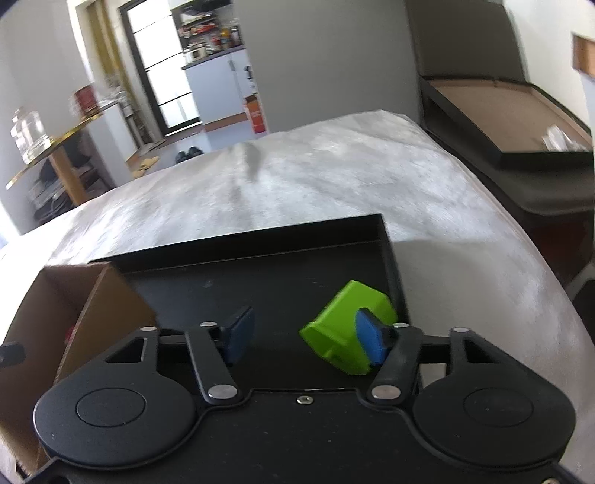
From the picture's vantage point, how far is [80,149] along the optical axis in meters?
1.216

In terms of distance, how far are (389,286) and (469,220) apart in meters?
0.134

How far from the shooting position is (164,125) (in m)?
2.919

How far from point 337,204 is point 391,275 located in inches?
5.85

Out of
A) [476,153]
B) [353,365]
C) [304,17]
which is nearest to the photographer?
[353,365]

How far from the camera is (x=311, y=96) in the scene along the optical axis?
4.564 feet

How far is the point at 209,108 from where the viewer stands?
2476 millimetres

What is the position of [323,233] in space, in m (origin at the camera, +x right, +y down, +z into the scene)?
(0.019, -0.010, 0.282)

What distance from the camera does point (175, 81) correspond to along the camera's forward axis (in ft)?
8.466

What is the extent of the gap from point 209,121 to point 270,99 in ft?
4.976

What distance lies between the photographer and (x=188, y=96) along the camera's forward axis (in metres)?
2.724

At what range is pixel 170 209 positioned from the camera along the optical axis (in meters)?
0.481

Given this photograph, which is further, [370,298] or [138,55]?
[138,55]

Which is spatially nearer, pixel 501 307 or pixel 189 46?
pixel 501 307

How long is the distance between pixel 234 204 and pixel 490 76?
0.756m

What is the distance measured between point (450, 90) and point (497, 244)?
46.9cm

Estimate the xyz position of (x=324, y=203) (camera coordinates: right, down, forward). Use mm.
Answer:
(27, -55, 368)

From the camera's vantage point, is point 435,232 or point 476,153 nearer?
point 435,232

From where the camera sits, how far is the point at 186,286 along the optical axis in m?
0.293

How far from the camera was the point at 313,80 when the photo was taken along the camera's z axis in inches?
52.39

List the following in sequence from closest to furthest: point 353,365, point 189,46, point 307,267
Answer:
point 353,365 → point 307,267 → point 189,46

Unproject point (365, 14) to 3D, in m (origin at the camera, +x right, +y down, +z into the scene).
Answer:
(0.324, -1.221, 1.071)

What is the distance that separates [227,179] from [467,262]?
0.433 meters
